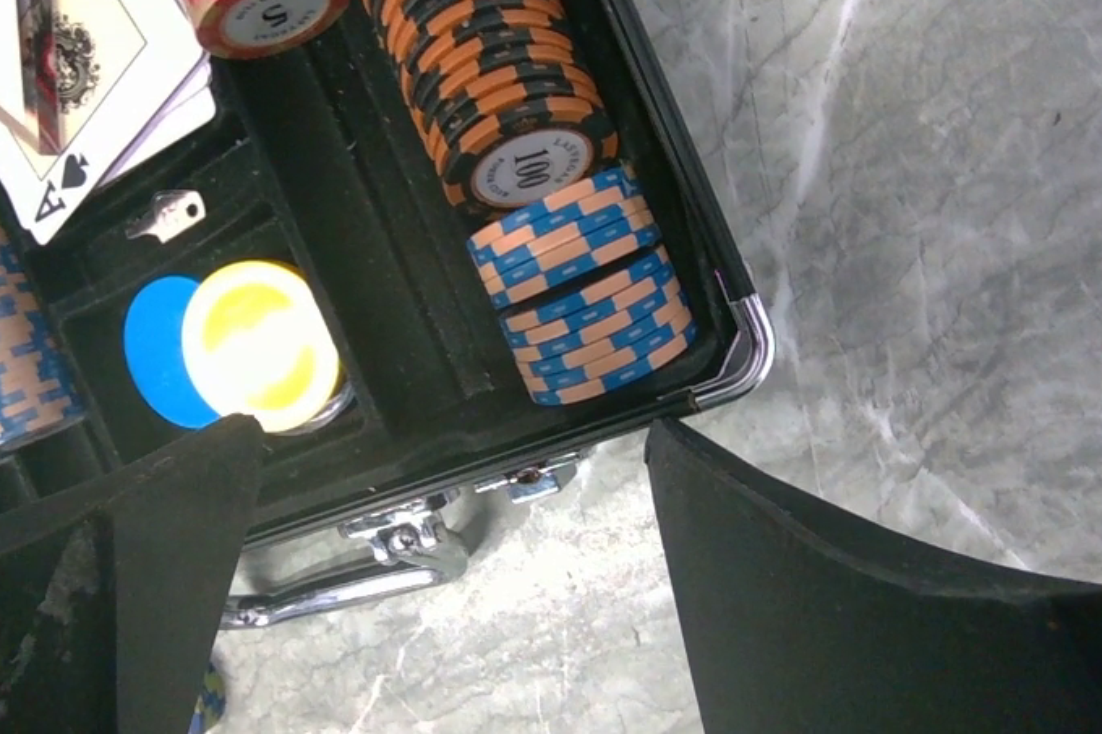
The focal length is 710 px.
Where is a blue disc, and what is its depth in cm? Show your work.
Position in the image: (153, 329)
Opposite edges: (156, 281), (177, 425)
Apparent size = √((177 − 156)² + (425 − 281)²) = 146 px
Real size ≈ 4.7 cm
Distance = focal length × real size / apparent size = 710 × 4.7 / 146 = 22.9 cm
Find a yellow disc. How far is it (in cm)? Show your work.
Position in the image: (261, 360)
Opposite edges: (220, 268), (293, 426)
Apparent size = √((293 − 220)² + (426 − 268)²) = 174 px
Real size ≈ 4.9 cm
Distance = focal length × real size / apparent size = 710 × 4.9 / 174 = 20.0 cm
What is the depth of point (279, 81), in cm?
19.1
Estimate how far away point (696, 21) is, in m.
0.164
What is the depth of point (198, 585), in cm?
11.7
